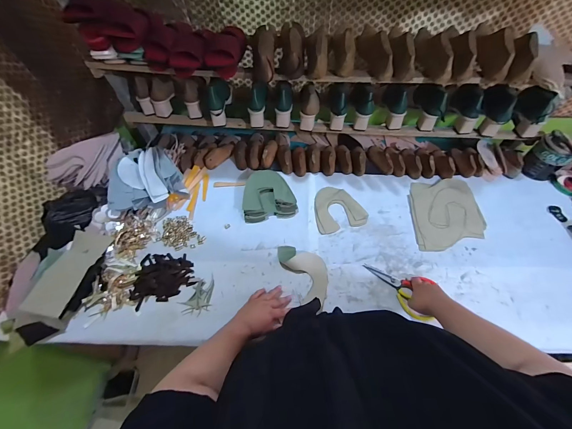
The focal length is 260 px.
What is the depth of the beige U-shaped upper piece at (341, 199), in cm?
87.9
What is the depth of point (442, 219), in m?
0.85
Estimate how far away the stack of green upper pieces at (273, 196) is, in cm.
88.6
